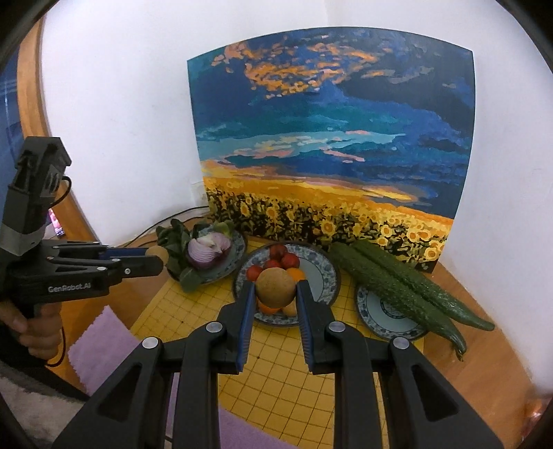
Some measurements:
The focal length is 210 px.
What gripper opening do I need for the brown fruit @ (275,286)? 22 mm
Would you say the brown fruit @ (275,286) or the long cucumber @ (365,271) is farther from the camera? The long cucumber
